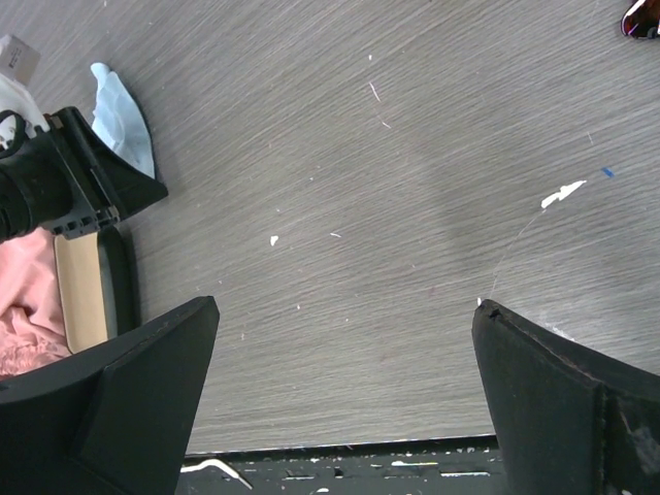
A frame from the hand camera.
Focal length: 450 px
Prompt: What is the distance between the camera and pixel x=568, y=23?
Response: The camera is 25.5 centimeters from pixel x=568, y=23.

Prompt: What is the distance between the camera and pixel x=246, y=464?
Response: The camera is 45.8 centimeters from pixel x=246, y=464.

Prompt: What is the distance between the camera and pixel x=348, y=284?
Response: The camera is 36.2 centimeters from pixel x=348, y=284.

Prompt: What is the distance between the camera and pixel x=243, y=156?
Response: The camera is 40.3 centimeters from pixel x=243, y=156.

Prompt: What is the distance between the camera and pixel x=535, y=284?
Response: The camera is 28.4 centimeters from pixel x=535, y=284.

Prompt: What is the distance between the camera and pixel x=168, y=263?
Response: The camera is 47.9 centimeters from pixel x=168, y=263.

